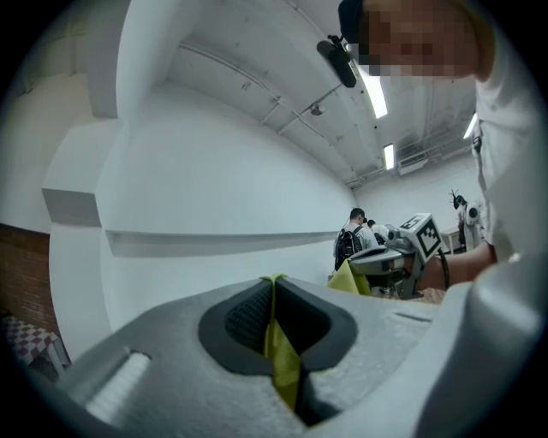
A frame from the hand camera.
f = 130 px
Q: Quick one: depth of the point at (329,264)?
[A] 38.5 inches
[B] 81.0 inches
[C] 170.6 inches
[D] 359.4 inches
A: [B] 81.0 inches
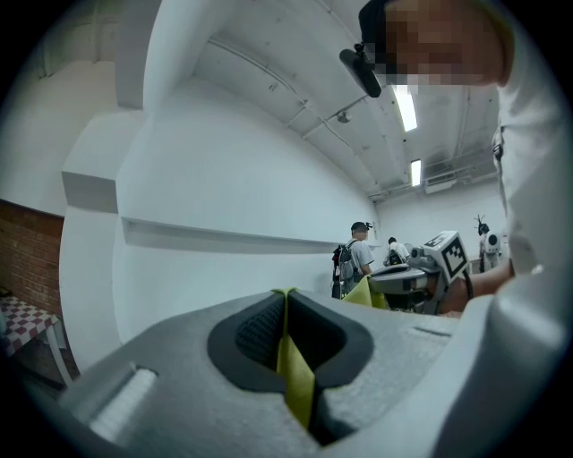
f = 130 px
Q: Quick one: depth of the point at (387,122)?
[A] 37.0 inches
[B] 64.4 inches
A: [B] 64.4 inches
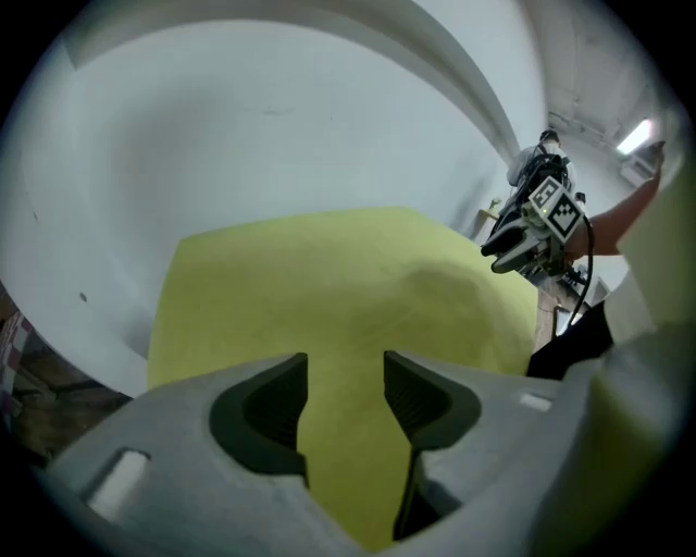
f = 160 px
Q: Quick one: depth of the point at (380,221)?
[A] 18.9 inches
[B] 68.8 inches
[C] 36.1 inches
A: [A] 18.9 inches
